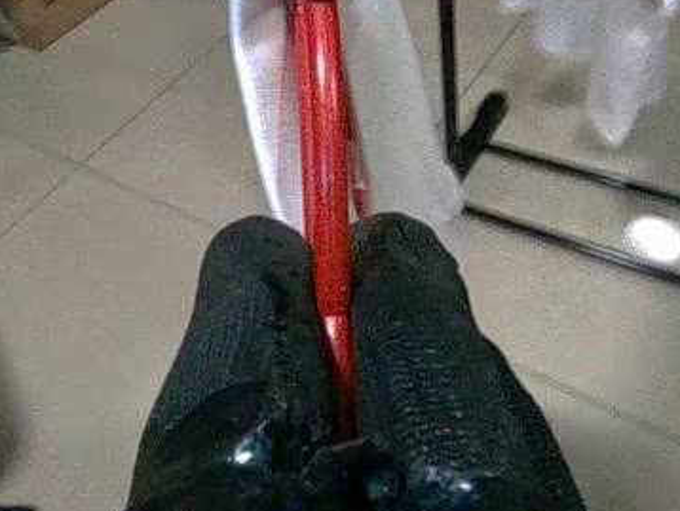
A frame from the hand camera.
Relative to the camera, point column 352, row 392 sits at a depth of 0.076 metres.
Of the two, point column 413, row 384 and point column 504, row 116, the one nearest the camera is point column 413, row 384.
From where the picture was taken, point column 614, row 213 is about 1.144 metres away.
